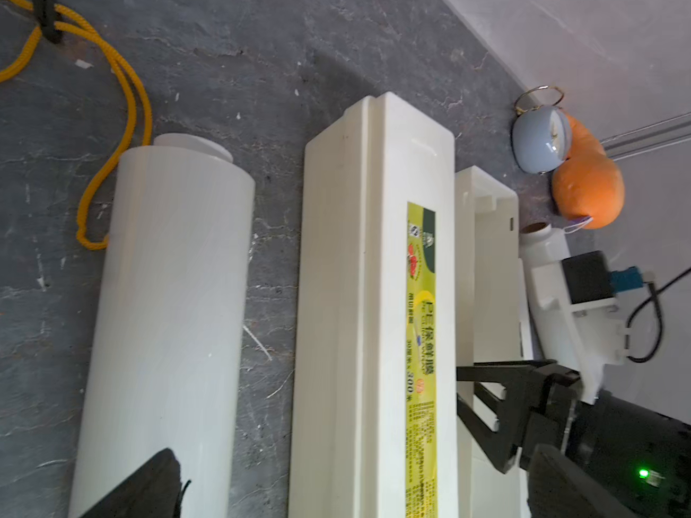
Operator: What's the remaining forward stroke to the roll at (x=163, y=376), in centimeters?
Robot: 5.6 centimeters
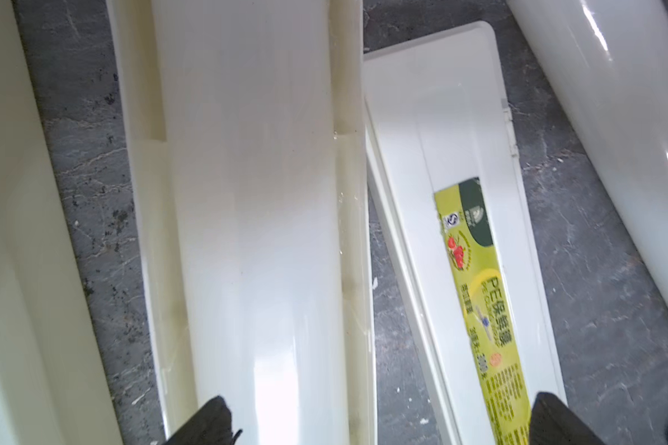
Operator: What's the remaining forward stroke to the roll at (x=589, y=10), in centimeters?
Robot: 15.3 centimeters
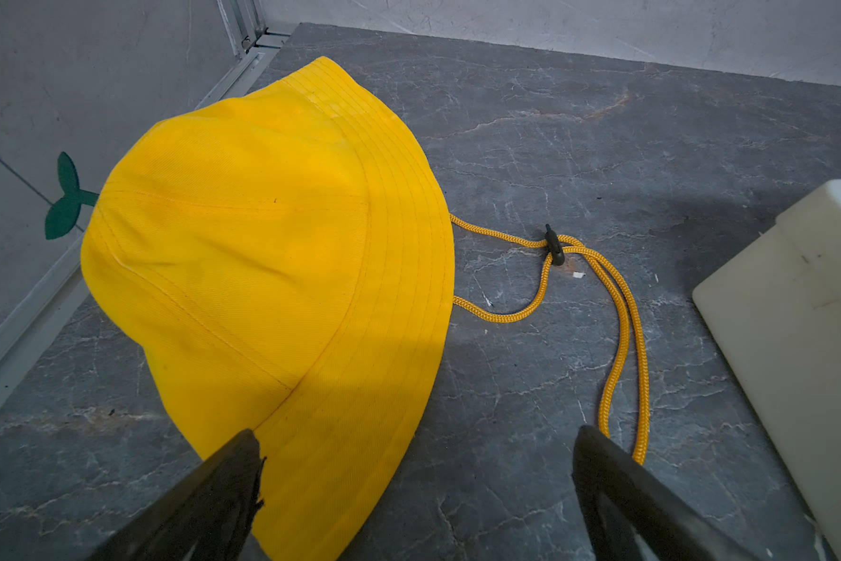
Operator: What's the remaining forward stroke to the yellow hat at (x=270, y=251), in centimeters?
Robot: 8.6 centimeters
